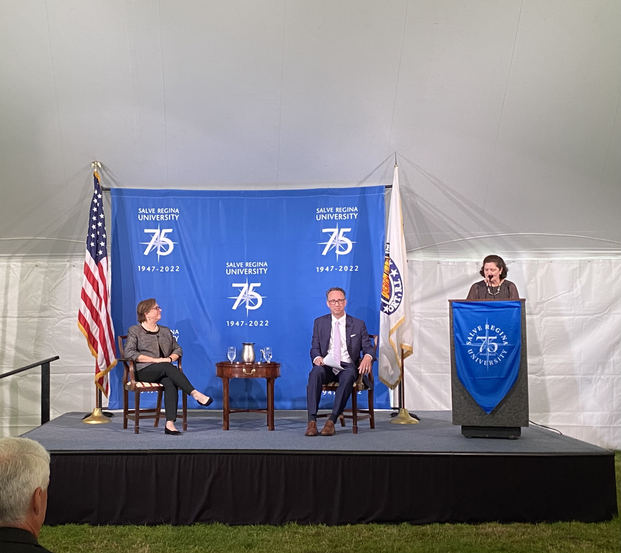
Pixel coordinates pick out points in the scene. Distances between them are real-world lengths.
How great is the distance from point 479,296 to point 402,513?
168 centimetres

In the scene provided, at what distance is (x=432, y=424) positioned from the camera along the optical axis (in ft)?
15.5

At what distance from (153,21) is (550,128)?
128 inches

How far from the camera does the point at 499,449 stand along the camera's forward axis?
144 inches

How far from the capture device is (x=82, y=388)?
5723 millimetres

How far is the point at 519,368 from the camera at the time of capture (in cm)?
400

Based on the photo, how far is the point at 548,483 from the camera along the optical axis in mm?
3531

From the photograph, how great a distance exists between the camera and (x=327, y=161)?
533 cm

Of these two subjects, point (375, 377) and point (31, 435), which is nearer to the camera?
point (31, 435)

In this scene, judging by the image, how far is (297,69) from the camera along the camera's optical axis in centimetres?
477

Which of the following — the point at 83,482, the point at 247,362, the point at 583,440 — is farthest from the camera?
the point at 583,440

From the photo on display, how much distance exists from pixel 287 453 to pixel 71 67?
3.37 metres

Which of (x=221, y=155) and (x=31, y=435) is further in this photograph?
(x=221, y=155)

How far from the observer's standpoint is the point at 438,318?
19.2ft

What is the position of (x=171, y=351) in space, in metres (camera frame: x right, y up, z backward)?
(-1.11, -0.60, -4.85)

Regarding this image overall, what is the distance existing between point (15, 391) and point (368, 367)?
3.47 metres

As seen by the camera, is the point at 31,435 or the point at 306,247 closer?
the point at 31,435

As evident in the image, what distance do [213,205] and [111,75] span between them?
1.39 meters

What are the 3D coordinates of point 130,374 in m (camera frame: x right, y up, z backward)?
(-1.36, -0.74, -4.59)

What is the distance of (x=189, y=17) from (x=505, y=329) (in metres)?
3.19

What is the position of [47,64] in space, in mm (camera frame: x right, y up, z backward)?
(-2033, 1636, -4695)

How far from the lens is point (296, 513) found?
3.53m

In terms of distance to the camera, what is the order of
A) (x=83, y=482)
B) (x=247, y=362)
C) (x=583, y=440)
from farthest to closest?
1. (x=583, y=440)
2. (x=247, y=362)
3. (x=83, y=482)
